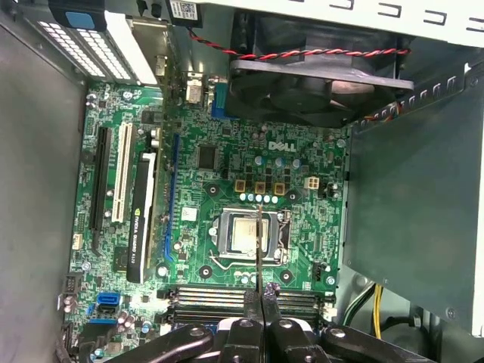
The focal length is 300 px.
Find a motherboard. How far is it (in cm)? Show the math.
Position in the image: (178, 181)
Edge pixels: (75, 216), (339, 252)
Apparent span = sqrt((339 - 75)^2 + (252 - 216)^2) = 266 px
Actual span: about 24.6 cm
Depth = focal length * actual span / apparent span = 300 * 24.6 / 266 = 27.7 cm
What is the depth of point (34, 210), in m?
0.21
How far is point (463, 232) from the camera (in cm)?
15.8
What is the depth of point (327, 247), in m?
0.29
